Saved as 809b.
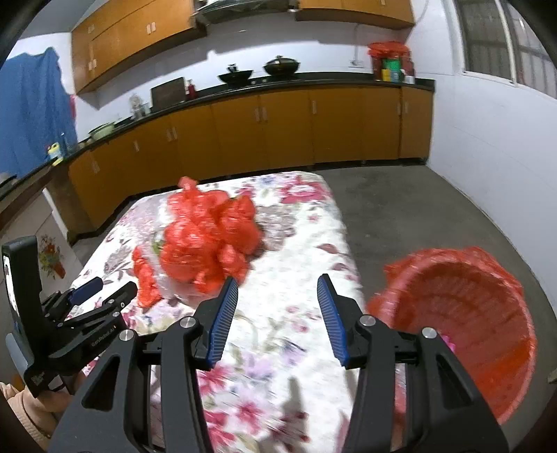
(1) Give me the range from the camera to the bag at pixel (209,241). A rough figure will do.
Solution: Estimated at 27 centimeters.
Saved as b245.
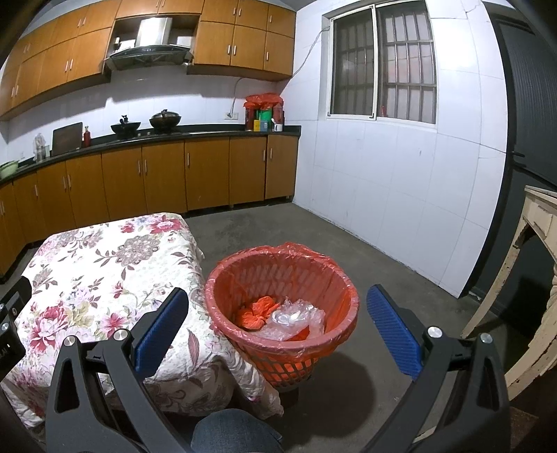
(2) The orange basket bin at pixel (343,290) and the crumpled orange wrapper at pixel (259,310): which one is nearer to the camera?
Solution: The orange basket bin, it seems.
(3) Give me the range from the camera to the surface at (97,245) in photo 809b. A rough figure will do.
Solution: 131 centimeters.
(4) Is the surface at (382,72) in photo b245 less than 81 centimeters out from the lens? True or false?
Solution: False
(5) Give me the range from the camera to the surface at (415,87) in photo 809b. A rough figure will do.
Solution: About 126 centimeters.
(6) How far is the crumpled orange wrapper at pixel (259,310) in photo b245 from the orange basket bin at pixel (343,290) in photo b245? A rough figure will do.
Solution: Looks like 20 centimeters.
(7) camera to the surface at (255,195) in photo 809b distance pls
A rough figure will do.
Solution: 47 centimeters, roughly.
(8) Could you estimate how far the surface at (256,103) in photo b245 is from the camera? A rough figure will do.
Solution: Somewhere near 210 centimeters.
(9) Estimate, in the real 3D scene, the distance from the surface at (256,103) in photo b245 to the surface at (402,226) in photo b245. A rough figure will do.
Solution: Best guess: 193 centimeters.
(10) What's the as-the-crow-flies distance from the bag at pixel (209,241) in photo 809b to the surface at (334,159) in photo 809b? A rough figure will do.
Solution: ~164 centimeters
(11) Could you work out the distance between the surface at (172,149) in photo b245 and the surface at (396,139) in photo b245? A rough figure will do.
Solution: roughly 174 centimeters
